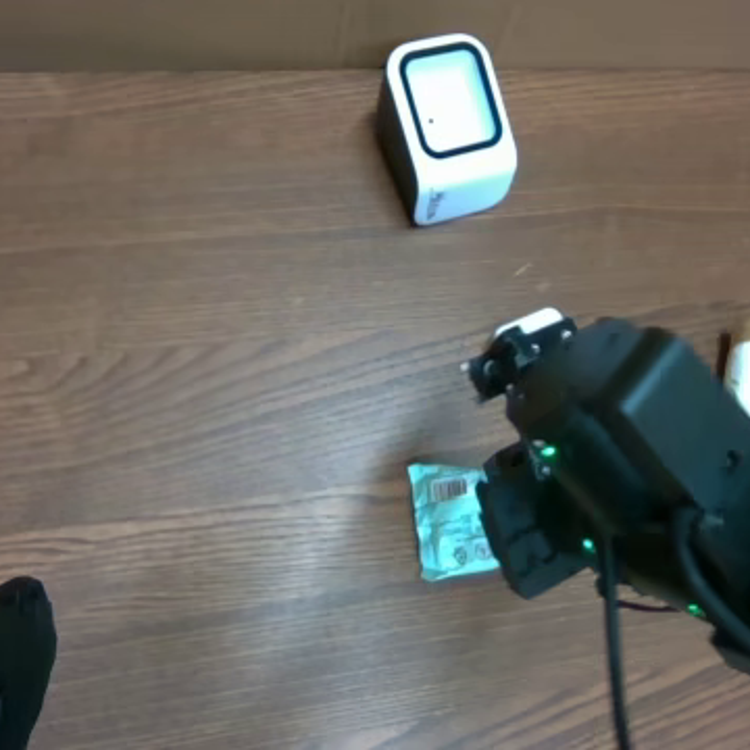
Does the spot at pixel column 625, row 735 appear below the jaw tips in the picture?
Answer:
yes
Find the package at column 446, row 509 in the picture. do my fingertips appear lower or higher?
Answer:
lower
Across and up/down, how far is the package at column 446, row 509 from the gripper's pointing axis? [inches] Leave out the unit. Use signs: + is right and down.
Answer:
1.4, 8.8
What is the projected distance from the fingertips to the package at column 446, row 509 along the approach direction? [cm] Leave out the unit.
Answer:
32.1
